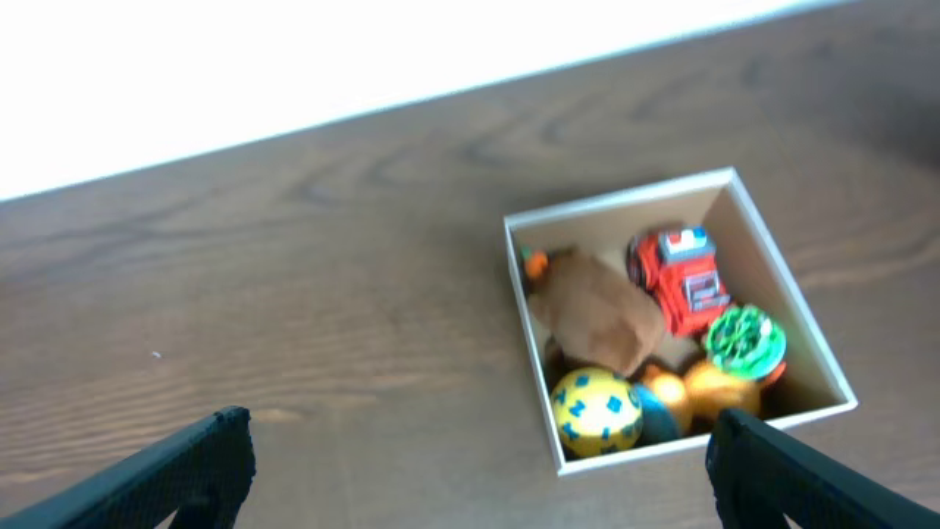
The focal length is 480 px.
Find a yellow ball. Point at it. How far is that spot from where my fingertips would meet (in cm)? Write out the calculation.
Where the fingertips would meet: at (469, 434), depth: about 9.5 cm
Yellow ball: at (595, 398), depth: about 32.6 cm
Ahead = object depth - fingertip depth = 32.6 - 9.5 = 23.1 cm
Right of the fingertips: about 8.4 cm
Down from the fingertips: about 5.7 cm
Total distance = sqrt(ahead^2 + right^2 + down^2) = sqrt(23.1^2 + 8.4^2 + 5.7^2) = 25.2 cm
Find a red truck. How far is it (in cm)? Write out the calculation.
Location: (670, 256)
Opposite edges: (662, 231), (693, 333)
Size in pixels = sqrt((693 - 662)^2 + (333 - 231)^2) = 107 px
True size: about 8.5 cm
Distance = focal length * true size / size in pixels = 480 * 8.5 / 107 = 38.1 cm
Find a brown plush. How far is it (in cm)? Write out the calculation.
Location: (602, 316)
Opposite edges: (542, 275), (647, 355)
Size in pixels = sqrt((647 - 542)^2 + (355 - 275)^2) = 132 px
True size: about 10.2 cm
Distance = focal length * true size / size in pixels = 480 * 10.2 / 132 = 37.1 cm
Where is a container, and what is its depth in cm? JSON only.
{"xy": [702, 199], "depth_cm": 39.2}
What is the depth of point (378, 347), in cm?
45.1
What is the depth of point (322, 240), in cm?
51.2
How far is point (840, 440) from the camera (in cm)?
37.2
